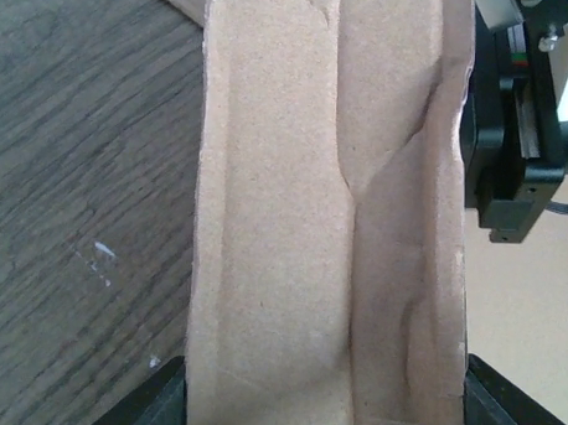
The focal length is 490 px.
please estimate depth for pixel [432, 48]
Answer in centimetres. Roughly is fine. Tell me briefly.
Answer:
9 cm, roughly.
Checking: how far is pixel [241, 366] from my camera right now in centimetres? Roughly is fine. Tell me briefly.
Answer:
The camera is 8 cm from pixel [241, 366].
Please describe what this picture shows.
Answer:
A creased piece of brown cardboard is seen close up in front of a dark wood-grain surface, with black mechanical parts at the upper right and black gripper fingers at the lower edge.
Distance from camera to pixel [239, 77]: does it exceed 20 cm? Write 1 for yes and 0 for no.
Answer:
0
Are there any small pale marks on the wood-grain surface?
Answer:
Yes, there are.
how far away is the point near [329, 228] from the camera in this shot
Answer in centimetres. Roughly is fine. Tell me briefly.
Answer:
Around 9 cm.
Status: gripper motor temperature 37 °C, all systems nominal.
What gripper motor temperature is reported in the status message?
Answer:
The reported gripper motor temperature is 37 °C.
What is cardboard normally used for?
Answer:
Cardboard is normally used for packaging and protecting goods.
